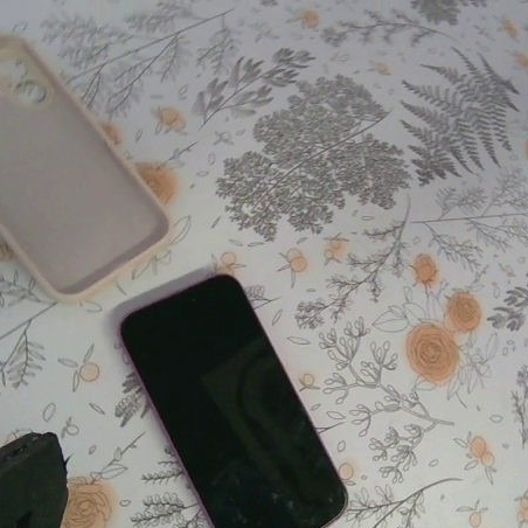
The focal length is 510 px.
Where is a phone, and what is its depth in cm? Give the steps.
Location: (213, 376)
Edges: (177, 450), (295, 391)
Size in pixels = √((295 - 177)² + (450 - 391)²) = 132 px
True size ≈ 6.9 cm
Depth = focal length × true size / size in pixels = 510 × 6.9 / 132 = 26.7 cm
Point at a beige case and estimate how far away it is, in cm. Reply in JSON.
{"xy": [13, 134], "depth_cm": 27.5}
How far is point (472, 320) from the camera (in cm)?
34.6
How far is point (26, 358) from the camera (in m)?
0.246
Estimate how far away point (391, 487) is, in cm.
29.1
